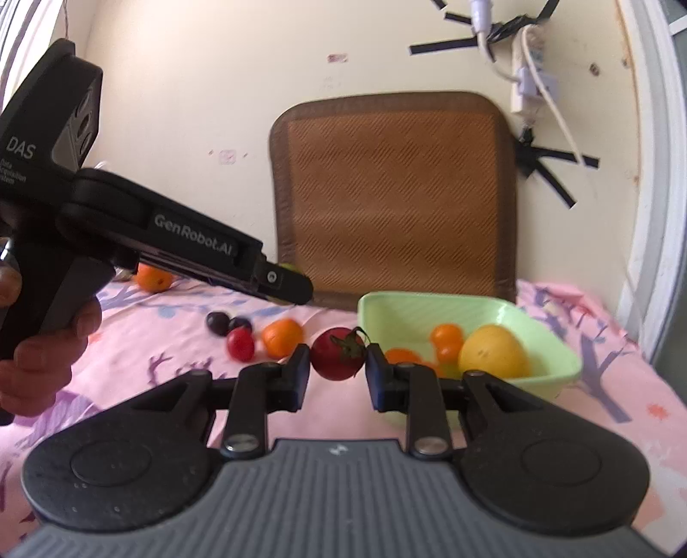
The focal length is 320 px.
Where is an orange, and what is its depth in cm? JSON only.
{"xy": [280, 336], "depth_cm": 28.9}
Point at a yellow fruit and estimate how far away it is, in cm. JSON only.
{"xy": [492, 349], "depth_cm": 20.9}
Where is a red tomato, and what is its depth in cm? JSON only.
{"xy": [239, 340], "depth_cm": 28.4}
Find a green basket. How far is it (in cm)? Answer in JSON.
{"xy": [394, 318], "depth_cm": 33.8}
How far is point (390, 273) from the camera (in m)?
0.496
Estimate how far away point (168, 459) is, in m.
0.047
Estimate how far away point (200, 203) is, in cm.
58.4
